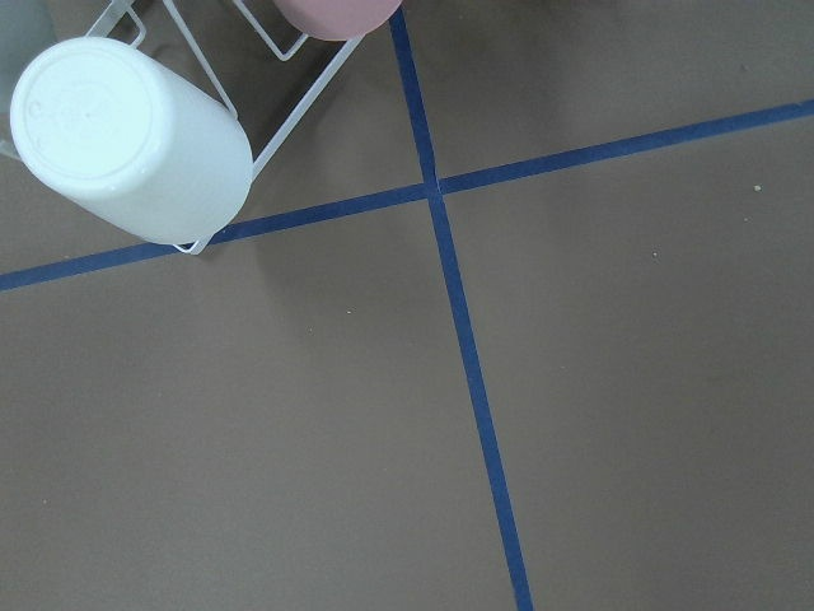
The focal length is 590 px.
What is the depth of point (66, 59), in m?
0.20
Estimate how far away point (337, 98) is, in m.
0.36
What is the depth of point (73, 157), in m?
0.20
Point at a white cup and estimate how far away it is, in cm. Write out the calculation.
Pixel: (111, 127)
Opposite edges: (88, 210), (173, 73)
Apparent size = sqrt((173 - 88)^2 + (210 - 73)^2) = 161 px
Actual size ≈ 5.9 cm
Distance from the camera = focal length * actual size / apparent size = 590 * 5.9 / 161 = 21.6 cm
